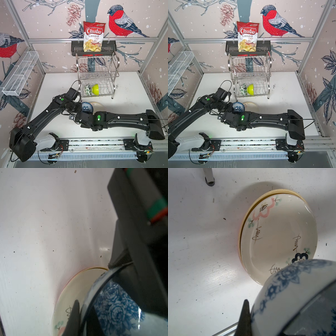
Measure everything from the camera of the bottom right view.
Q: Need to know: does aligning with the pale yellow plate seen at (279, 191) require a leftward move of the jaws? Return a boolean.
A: false
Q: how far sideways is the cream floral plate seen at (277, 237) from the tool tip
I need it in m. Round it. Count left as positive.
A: -0.06
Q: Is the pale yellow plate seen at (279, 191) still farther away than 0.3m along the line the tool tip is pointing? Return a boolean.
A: false
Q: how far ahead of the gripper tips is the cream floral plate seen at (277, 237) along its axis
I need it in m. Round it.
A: 0.15
